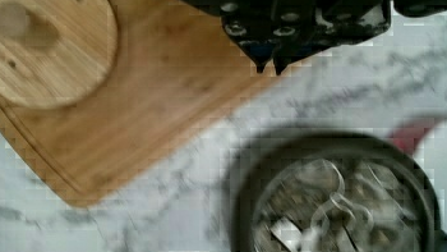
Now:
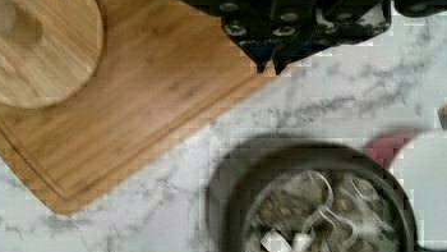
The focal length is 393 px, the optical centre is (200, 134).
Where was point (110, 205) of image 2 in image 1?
[126, 198]
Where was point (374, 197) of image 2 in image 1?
[395, 184]
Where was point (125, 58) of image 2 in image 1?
[138, 53]
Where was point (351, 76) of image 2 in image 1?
[376, 65]
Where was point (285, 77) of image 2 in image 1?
[306, 67]
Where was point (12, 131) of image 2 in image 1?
[30, 131]
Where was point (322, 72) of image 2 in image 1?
[344, 62]
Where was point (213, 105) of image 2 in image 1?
[228, 98]
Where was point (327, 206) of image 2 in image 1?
[342, 195]
